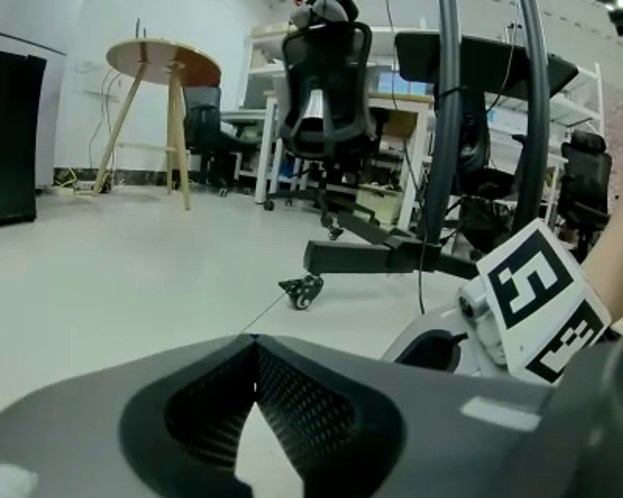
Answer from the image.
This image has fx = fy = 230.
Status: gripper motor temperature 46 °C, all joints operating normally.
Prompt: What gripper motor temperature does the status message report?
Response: 46 °C

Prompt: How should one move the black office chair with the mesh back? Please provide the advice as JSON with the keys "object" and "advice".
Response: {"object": "black office chair with mesh back", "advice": "Hold the backrest firmly and roll the chair slowly on its casters, keeping clear of any cables."}

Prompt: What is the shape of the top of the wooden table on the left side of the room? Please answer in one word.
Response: Round

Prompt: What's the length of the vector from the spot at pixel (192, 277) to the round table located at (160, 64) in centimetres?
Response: 107.8cm

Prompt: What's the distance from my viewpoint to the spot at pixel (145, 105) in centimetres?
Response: 119.4cm

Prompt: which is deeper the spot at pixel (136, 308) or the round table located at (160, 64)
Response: the round table located at (160, 64)

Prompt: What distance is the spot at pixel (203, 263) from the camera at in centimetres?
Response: 49.3cm

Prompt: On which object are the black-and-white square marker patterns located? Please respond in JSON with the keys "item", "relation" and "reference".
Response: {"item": "black-and-white square marker patterns", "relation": "on", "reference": "white panels of the device at the right"}

